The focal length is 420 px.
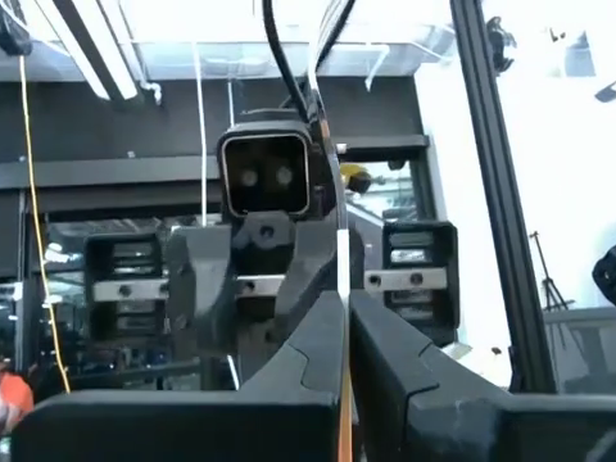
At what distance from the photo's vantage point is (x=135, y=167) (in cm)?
323.2

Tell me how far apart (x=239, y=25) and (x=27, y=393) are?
2.71m

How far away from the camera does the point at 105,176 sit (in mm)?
3167

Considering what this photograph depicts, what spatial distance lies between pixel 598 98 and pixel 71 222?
3.88 m

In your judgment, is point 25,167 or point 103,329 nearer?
point 103,329

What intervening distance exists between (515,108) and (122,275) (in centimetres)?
356.7

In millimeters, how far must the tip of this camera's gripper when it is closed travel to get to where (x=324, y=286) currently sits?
51

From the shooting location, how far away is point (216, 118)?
11.523 ft

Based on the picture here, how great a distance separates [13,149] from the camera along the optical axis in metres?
3.07

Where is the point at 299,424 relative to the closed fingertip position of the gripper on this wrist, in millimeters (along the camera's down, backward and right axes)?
(-4, 75, -9)

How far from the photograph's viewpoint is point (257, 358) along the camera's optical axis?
193 millimetres

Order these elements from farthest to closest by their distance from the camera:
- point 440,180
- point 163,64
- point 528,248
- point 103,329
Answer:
point 440,180 > point 163,64 > point 528,248 > point 103,329

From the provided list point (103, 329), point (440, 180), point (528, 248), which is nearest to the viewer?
point (103, 329)

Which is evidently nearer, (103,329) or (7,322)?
(103,329)

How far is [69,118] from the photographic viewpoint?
324.2 cm

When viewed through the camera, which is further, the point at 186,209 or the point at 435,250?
the point at 186,209

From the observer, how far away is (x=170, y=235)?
0.19m

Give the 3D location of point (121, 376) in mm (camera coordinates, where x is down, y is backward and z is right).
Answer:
(1113, -3123, -1427)

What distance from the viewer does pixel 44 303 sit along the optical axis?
3.01 meters

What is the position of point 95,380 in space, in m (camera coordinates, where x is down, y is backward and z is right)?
(1.127, -3.075, -1.601)

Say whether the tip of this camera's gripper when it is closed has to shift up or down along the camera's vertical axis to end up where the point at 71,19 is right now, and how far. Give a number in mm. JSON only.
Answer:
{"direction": "up", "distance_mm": 1167}

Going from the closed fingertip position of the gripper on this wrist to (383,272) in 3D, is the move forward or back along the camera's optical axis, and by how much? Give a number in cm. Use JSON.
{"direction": "forward", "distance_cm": 9.0}

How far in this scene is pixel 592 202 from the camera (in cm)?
278.9

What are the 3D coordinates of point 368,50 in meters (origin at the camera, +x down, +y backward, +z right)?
(-1.476, -3.414, 0.497)

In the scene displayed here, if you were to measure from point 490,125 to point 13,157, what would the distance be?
351.6 cm

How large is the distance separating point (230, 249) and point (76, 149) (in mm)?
3549

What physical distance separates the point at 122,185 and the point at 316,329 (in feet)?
11.48
